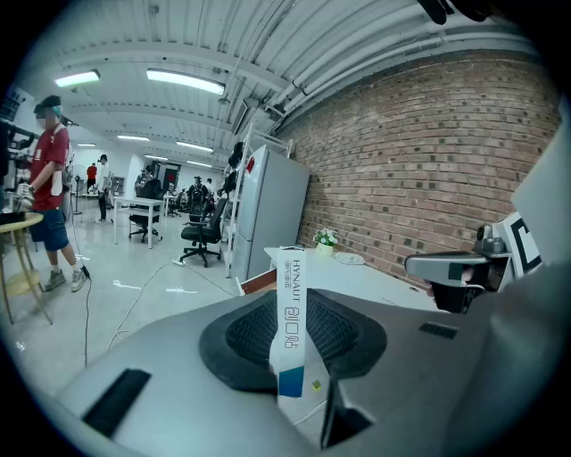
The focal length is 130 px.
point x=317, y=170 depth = 1.36 metres
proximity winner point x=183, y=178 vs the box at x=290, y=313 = The box at x=290, y=313
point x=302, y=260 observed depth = 0.11 metres
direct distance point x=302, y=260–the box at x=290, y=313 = 0.05 metres
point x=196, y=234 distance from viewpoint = 1.64 metres
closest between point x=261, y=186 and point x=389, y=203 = Point x=389, y=203
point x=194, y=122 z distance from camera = 2.26 metres
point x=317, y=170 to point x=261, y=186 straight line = 0.64 metres
